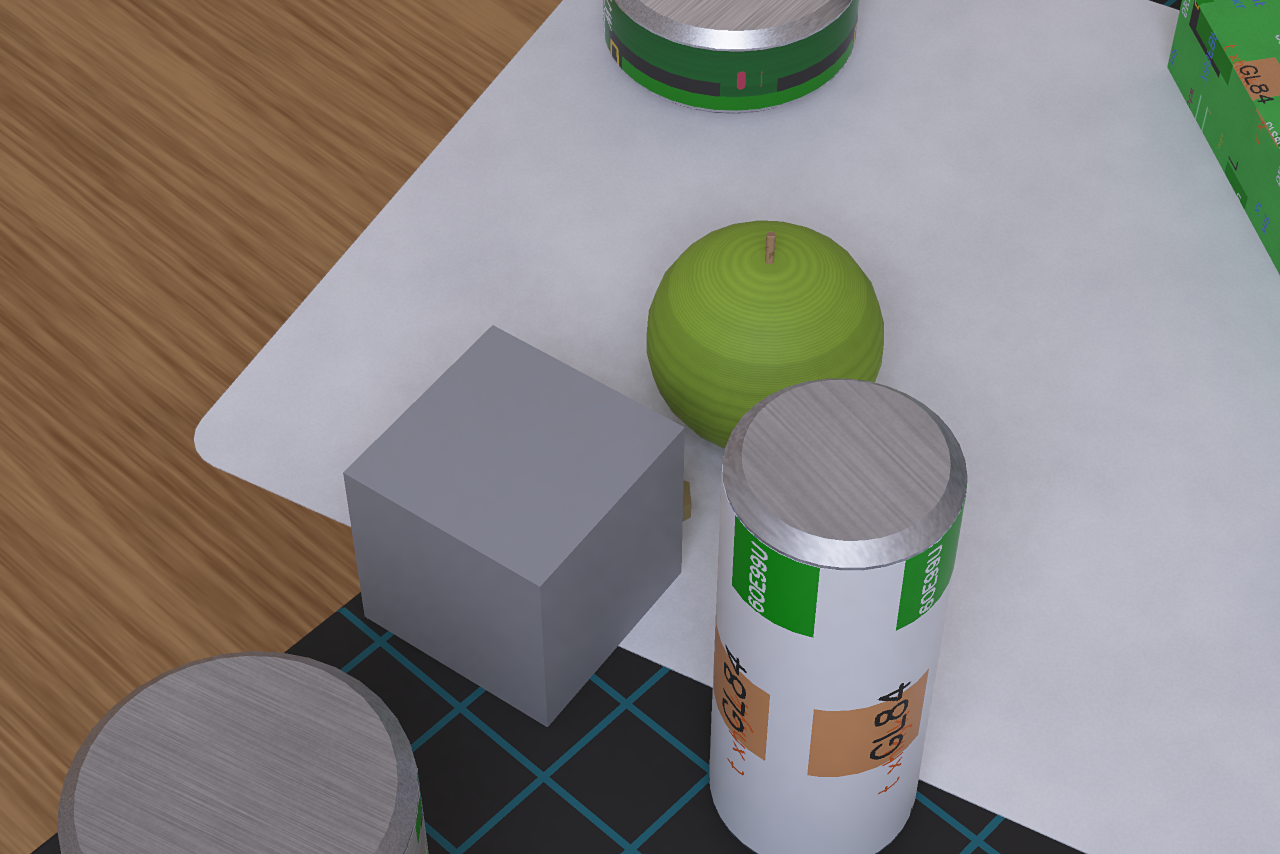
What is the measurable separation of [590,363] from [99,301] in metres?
1.137

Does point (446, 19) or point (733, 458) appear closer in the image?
point (733, 458)

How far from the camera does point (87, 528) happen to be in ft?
5.371

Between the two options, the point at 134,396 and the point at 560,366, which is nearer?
the point at 560,366

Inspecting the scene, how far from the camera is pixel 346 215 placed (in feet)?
6.017

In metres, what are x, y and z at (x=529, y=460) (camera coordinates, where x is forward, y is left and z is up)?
(0.605, 0.028, -0.009)

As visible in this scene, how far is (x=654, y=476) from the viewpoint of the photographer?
2.001 feet

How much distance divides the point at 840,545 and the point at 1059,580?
0.580 ft

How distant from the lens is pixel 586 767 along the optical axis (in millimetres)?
619

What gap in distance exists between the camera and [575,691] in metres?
0.632

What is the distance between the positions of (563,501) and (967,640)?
0.409ft

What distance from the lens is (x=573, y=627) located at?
610mm

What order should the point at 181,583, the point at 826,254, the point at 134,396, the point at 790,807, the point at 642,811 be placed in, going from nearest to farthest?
1. the point at 790,807
2. the point at 642,811
3. the point at 826,254
4. the point at 181,583
5. the point at 134,396

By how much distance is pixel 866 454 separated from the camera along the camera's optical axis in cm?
51.3

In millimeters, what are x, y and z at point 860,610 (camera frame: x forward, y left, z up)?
(510, -47, -39)

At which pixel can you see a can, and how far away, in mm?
[830,613], 511 mm

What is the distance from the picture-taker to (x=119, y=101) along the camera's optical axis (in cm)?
191.8

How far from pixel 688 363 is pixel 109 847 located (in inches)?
9.18
